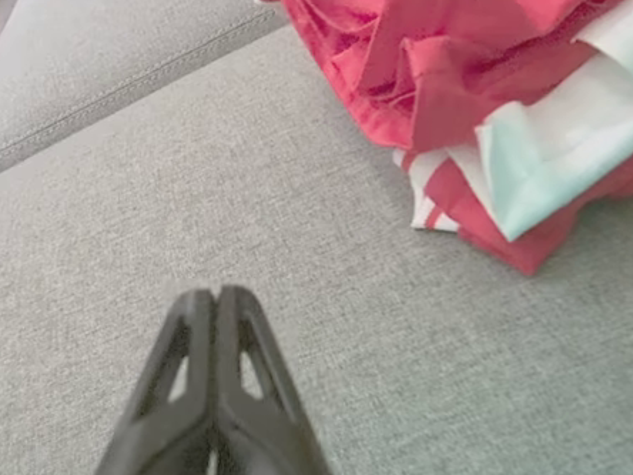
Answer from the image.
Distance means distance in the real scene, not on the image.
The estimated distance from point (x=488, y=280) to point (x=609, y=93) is 0.055 m.
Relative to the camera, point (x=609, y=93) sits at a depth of 0.187 m.
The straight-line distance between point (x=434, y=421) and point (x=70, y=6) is 0.649 m.
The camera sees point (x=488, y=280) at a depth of 0.194 m.
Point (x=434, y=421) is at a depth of 0.169 m.
